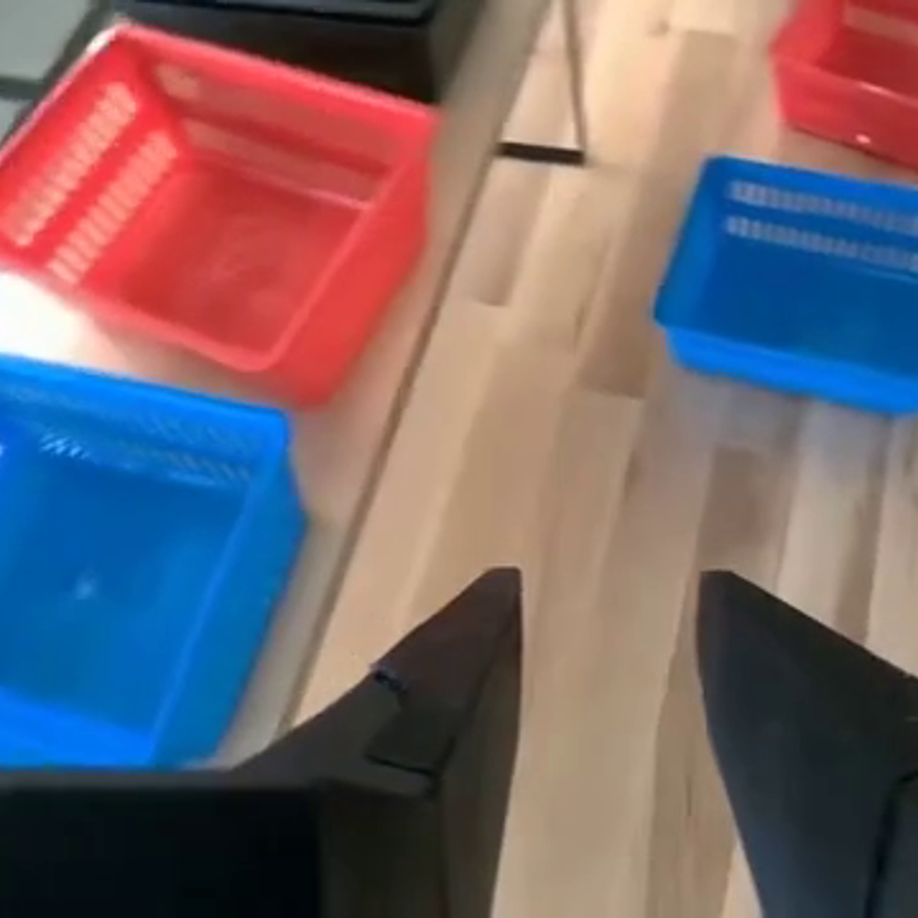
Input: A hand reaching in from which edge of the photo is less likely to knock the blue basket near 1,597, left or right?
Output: right
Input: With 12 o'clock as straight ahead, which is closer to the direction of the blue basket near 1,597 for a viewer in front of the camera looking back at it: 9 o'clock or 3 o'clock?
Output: 3 o'clock
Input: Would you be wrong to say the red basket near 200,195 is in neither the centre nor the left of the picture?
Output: yes
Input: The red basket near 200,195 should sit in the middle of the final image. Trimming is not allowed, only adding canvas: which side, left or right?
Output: left
